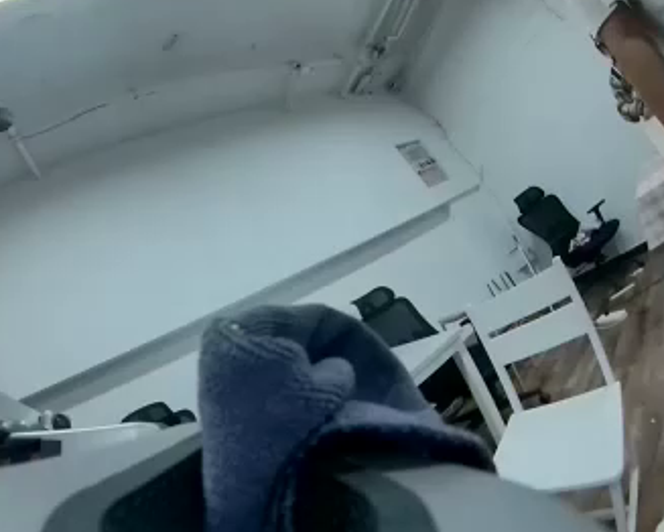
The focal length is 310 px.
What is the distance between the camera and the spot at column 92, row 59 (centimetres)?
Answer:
It's 144.6 centimetres away.
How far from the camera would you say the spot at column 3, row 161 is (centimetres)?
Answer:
Looks like 134.0 centimetres.
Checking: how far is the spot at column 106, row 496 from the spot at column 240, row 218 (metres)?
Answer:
About 2.184 metres.
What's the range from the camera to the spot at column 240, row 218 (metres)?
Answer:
2.114 metres.
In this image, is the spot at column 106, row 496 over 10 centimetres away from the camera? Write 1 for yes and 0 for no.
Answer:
0
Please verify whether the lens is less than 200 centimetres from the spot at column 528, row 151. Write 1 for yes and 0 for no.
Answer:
0
